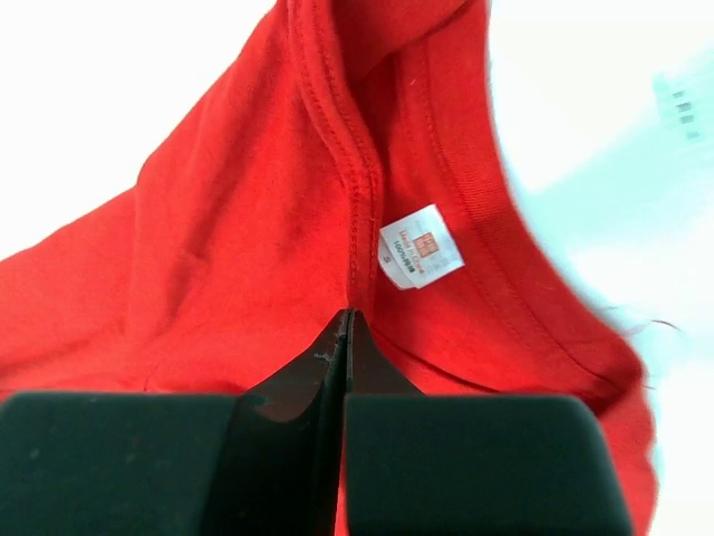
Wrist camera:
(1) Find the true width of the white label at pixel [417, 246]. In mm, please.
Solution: ~29 mm
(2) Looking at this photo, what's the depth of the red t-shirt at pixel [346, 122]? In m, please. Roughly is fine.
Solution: ~0.14 m
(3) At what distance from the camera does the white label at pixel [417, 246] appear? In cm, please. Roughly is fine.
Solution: ~16 cm
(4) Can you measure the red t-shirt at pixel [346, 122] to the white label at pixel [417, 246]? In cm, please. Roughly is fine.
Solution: ~5 cm
